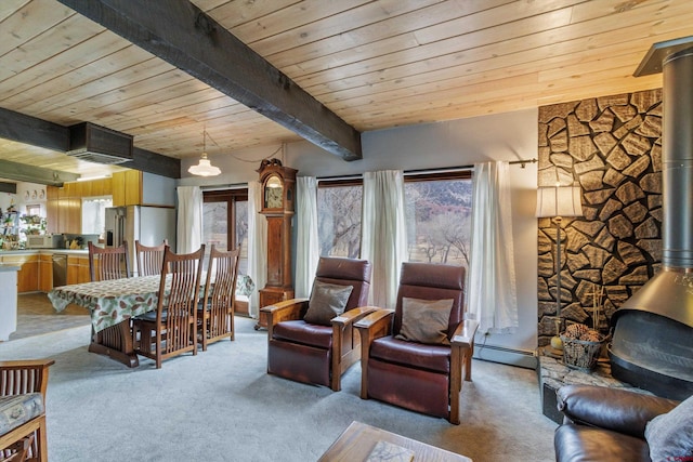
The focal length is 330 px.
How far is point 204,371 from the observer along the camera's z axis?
2941 mm

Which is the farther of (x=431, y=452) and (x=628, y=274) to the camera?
(x=628, y=274)

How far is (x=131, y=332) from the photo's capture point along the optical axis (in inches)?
122

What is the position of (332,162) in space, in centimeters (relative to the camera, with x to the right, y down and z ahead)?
(-17, -84, 410)

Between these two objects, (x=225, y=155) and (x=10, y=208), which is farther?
(x=10, y=208)

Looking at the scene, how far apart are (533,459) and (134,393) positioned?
275 cm

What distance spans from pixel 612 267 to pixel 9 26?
4.50m

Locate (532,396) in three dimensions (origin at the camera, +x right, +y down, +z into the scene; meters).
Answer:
(1.43, 1.28, 2.56)

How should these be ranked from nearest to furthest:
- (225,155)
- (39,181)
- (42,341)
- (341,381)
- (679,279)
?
(679,279), (341,381), (42,341), (225,155), (39,181)

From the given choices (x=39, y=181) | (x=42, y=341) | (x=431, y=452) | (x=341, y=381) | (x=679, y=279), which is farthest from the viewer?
(x=39, y=181)

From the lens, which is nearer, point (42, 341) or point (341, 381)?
point (341, 381)

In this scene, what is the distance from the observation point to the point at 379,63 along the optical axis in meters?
2.25

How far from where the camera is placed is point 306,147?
426 centimetres

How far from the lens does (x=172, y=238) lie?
5.41 metres

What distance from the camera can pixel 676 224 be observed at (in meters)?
2.11

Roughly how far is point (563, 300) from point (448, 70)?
226 cm

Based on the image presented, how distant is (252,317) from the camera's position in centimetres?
466

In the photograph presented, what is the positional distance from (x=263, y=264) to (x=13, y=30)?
10.5ft

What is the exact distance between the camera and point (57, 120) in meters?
3.45

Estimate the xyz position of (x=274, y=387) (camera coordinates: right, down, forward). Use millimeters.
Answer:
(-574, 1251, 2639)

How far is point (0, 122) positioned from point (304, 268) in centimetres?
329

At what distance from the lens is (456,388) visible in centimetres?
217

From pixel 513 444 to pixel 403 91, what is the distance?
8.50 ft
